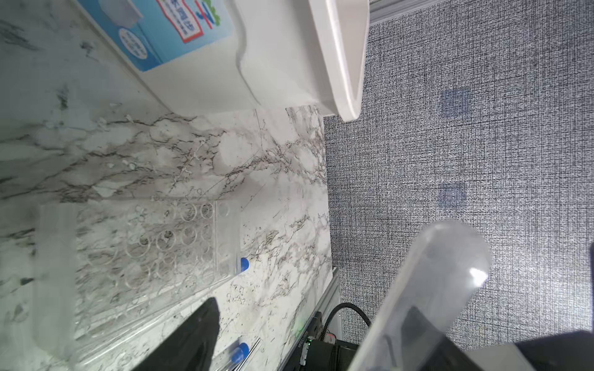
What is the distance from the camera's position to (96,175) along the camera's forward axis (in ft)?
0.481

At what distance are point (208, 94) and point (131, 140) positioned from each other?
0.072 m

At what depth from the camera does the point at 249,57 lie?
0.127 metres

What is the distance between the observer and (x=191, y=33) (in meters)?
0.126

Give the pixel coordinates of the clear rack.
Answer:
[173,244]

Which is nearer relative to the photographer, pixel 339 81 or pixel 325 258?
pixel 339 81

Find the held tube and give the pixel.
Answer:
[450,273]

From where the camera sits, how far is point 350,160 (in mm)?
667

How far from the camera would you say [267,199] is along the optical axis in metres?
0.339

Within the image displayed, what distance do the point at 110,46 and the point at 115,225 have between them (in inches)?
4.97

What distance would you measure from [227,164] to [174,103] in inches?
3.54

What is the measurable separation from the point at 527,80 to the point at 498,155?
16.8cm

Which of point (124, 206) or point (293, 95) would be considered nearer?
point (293, 95)

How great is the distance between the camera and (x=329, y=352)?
1.269ft

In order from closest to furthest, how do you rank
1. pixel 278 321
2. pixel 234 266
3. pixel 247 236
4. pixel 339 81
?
pixel 339 81
pixel 234 266
pixel 247 236
pixel 278 321

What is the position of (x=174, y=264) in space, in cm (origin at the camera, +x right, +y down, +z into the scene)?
(-12.3, 6.5, 19.5)

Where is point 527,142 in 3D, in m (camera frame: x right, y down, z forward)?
(0.533, -0.110, 0.498)

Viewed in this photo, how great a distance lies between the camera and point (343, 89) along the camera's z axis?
0.378 ft

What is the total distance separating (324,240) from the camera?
594mm
